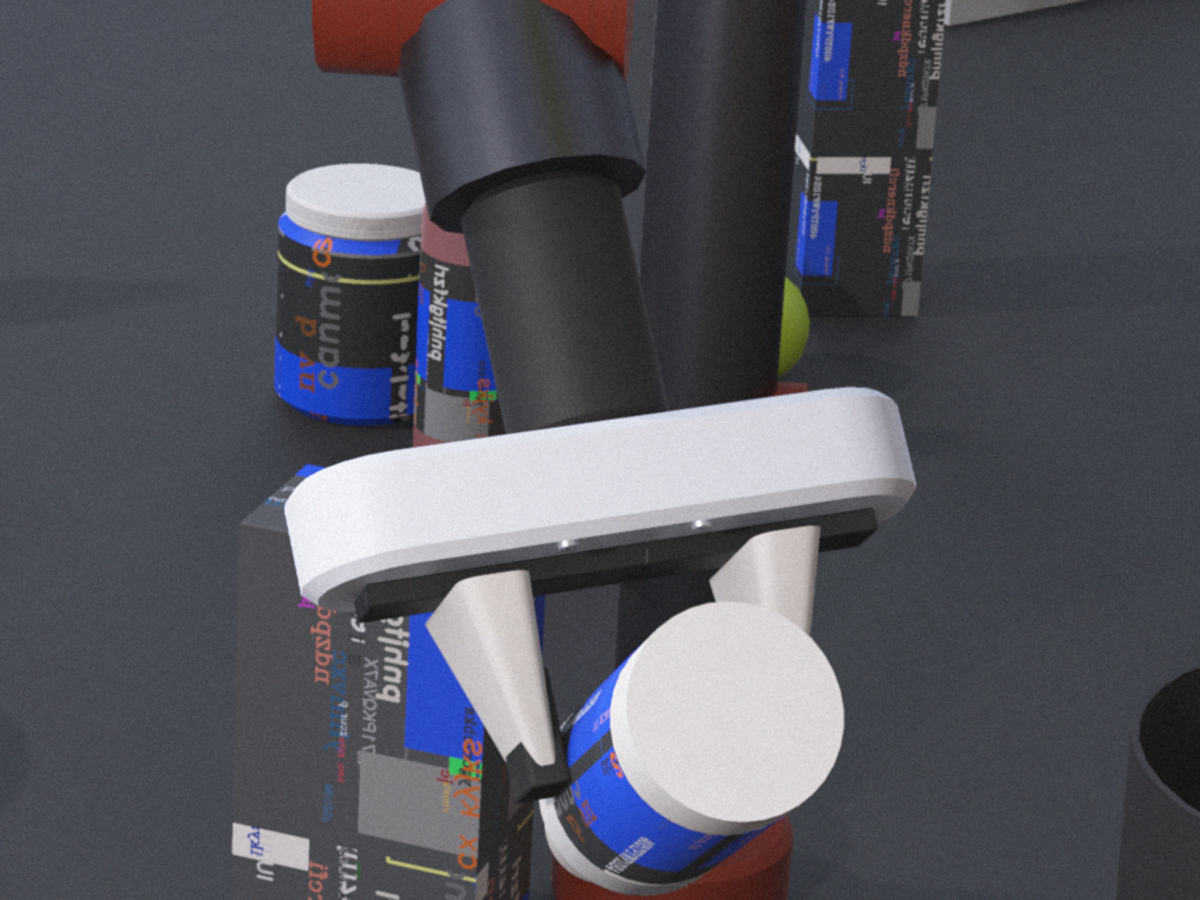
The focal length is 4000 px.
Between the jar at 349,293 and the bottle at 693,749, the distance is 1.12 m.
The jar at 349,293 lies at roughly 2.00 m from the camera.
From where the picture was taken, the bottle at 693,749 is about 0.90 m away.
